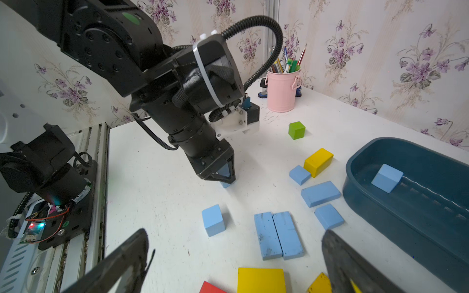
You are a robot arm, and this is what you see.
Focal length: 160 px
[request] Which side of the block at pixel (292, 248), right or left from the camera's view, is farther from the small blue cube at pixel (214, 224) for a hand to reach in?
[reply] right
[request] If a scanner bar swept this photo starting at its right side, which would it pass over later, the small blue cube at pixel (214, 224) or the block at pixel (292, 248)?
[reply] the small blue cube
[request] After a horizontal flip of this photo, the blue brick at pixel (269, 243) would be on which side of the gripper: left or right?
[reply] left
